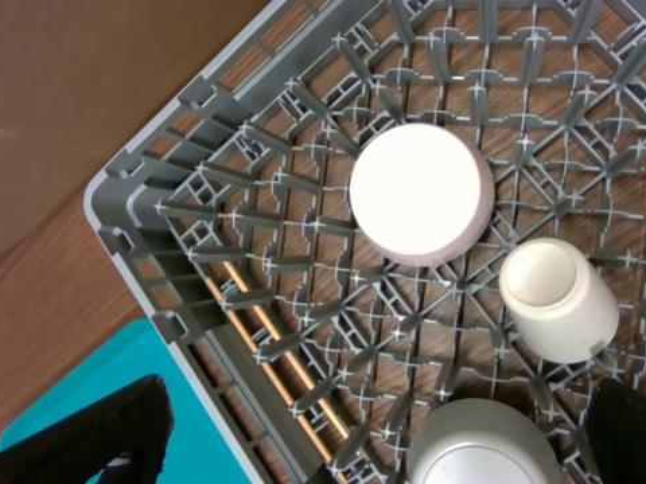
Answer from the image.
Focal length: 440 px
Query: Give the horizontal offset in the image from the fingertips to the cup at (556, 293). A rough figure will do.
Result: right by 0.11 m
Query: remaining fingertip advance to the cup at (556, 293)? A rough figure will do.
Result: 0.16 m
